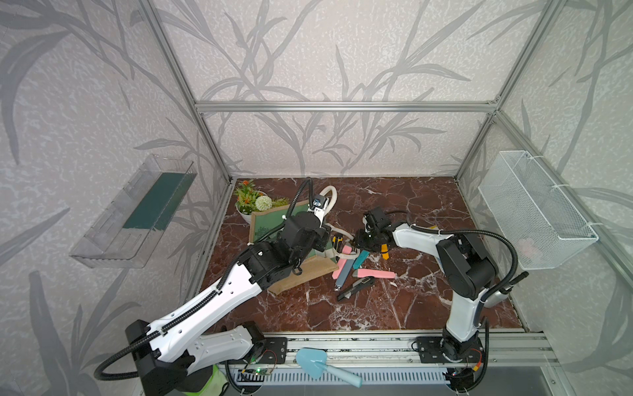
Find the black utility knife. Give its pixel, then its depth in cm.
(359, 285), 87.1 cm
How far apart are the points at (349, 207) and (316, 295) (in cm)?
41.6
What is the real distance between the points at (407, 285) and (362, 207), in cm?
38.8
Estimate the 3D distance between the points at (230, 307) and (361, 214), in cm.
72.6
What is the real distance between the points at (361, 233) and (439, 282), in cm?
34.2
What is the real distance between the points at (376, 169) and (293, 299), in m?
0.737
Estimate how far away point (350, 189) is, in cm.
118.6
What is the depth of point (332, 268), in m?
0.823
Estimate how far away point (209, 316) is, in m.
0.420
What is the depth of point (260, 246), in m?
0.494
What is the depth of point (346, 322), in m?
0.806
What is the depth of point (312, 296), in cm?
86.3
